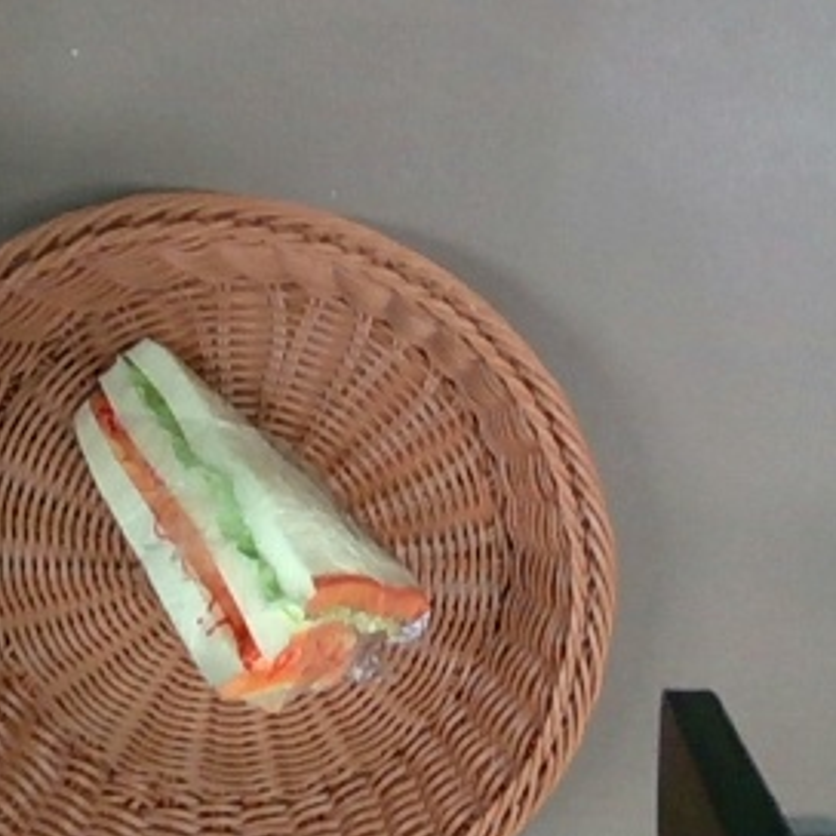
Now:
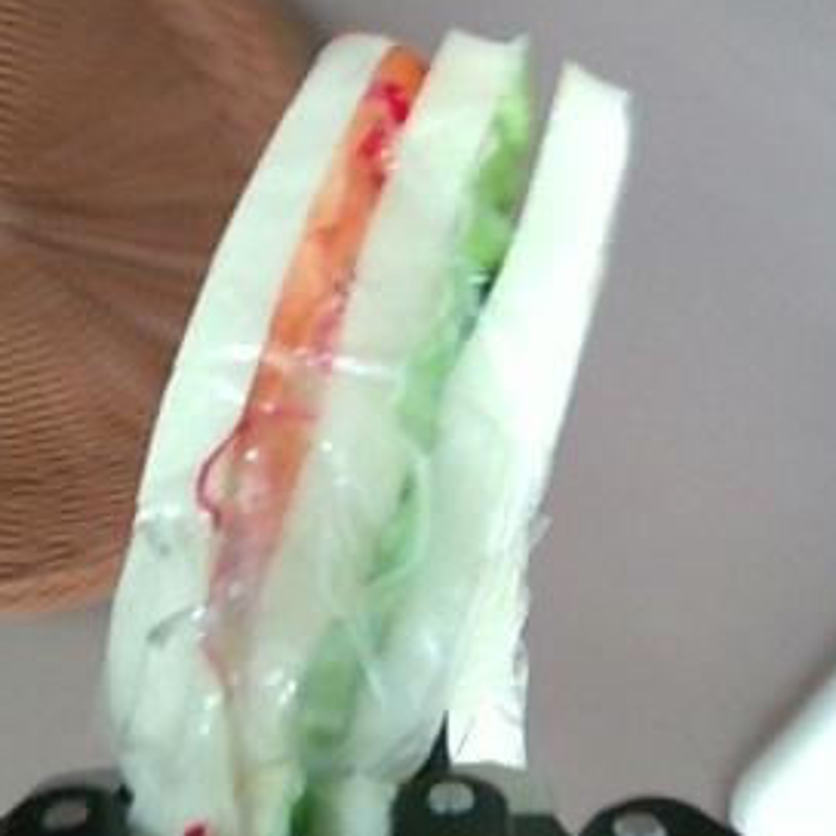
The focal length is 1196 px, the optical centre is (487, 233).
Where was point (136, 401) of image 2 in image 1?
[440, 661]
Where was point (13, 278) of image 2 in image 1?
hidden
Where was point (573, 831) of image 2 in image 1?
out of view
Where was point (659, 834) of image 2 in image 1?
on the gripper
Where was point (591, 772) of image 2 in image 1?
out of view
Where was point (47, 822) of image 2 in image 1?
on the gripper
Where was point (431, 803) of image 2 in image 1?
on the gripper
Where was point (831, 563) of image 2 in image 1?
out of view
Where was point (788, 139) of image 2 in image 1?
out of view
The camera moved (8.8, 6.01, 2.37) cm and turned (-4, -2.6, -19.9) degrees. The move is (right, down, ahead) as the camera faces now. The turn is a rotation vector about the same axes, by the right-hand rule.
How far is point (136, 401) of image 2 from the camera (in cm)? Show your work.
Same point in image 1: (440, 661)
Lens distortion: small
With the camera's turn undone = (440, 661) rotated by (4, 2.6, 19.9) degrees = (368, 538)
Disparity in x = 368 - 136 = 232 px
Pixels from centre = 368 - 487 = -119 px
Depth = (focal length * move right - pixels from centre * move ahead) / disparity = (1196 * 8.8 - (-119) * 2.37) / 232 = (10524.8 - (-282.03)) / 232 = 10806.83 / 232 = 46.6 cm
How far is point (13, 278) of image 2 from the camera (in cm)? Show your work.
Same point in image 1: hidden, so can't triangulate
Depth by eye ~ 46.5 cm
